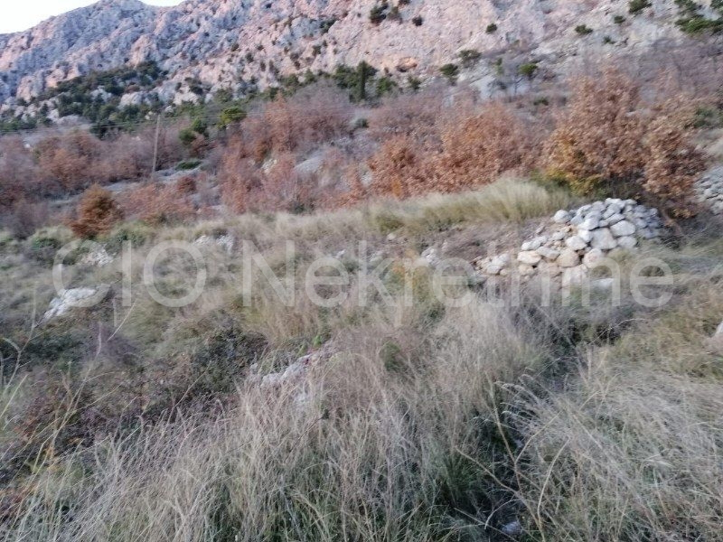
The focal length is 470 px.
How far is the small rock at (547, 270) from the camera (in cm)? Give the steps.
Opposite edges: (538, 264), (561, 273)
True span ≈ 28.6 cm
Span in the image = √((561 − 538)² + (273 − 264)²) = 25 px
Distance from the camera = focal length × true span ÷ span in the image = 470 × 28.6 ÷ 25 = 537.7 cm
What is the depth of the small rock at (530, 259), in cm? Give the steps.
Opposite edges: (517, 254), (540, 259)
True span ≈ 29.1 cm
Span in the image = √((540 − 517)² + (259 − 254)²) = 24 px
Distance from the camera = focal length × true span ÷ span in the image = 470 × 29.1 ÷ 24 = 569.9 cm
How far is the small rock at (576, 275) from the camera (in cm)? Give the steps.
Opposite edges: (562, 275), (586, 275)
True span ≈ 27.1 cm
Span in the image = 586 − 562 = 24 px
Distance from the camera = focal length × true span ÷ span in the image = 470 × 27.1 ÷ 24 = 530.7 cm
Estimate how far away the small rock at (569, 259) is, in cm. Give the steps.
Opposite edges: (556, 259), (579, 259)
True span ≈ 27.7 cm
Span in the image = 579 − 556 = 23 px
Distance from the camera = focal length × true span ÷ span in the image = 470 × 27.7 ÷ 23 = 566.0 cm
